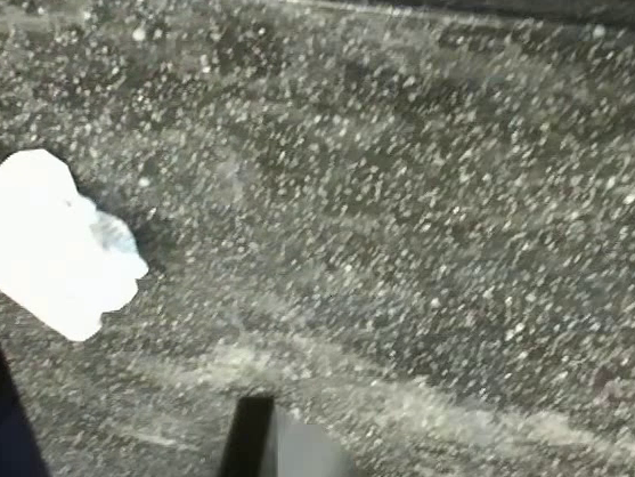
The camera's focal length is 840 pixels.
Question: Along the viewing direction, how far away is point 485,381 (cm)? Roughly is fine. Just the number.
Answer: 41

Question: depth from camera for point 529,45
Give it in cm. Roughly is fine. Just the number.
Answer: 30

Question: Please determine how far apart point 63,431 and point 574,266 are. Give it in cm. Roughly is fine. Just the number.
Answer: 36

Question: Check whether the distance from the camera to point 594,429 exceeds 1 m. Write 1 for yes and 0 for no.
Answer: 0

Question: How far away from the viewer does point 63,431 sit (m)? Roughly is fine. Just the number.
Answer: 0.55

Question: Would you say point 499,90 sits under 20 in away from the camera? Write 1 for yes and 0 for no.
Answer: 1

